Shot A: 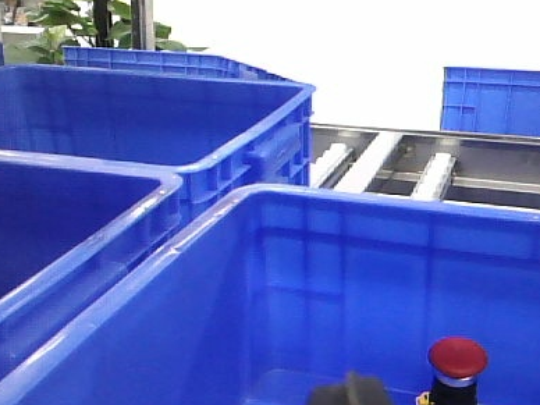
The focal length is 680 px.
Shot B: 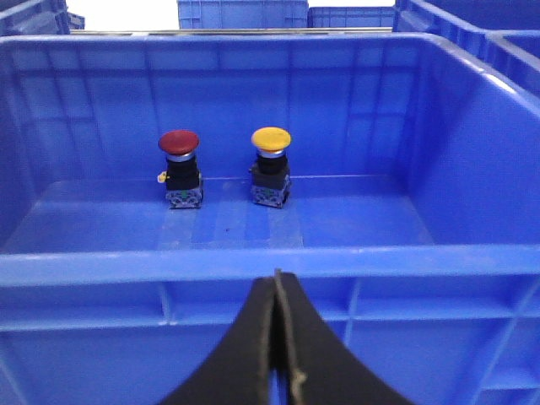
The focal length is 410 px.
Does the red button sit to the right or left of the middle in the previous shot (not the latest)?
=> right
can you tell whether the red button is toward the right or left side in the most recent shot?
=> left
